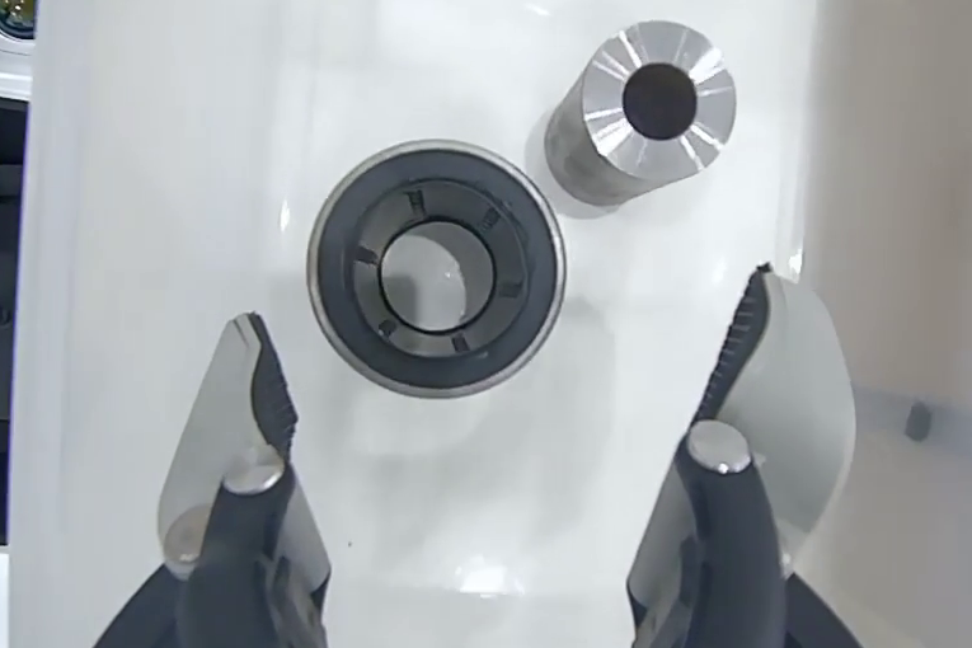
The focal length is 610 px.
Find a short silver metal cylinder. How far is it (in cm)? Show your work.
Position in the image: (639, 113)
Endpoints: (609, 38), (663, 184)
Apparent size = sqrt((663 - 609)^2 + (184 - 38)^2) = 156 px
True size: about 3.6 cm
Distance from the camera = focal length * true size / apparent size = 610 * 3.6 / 156 = 14.1 cm
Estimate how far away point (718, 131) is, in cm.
14.3
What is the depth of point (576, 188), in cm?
18.1
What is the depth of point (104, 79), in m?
0.110
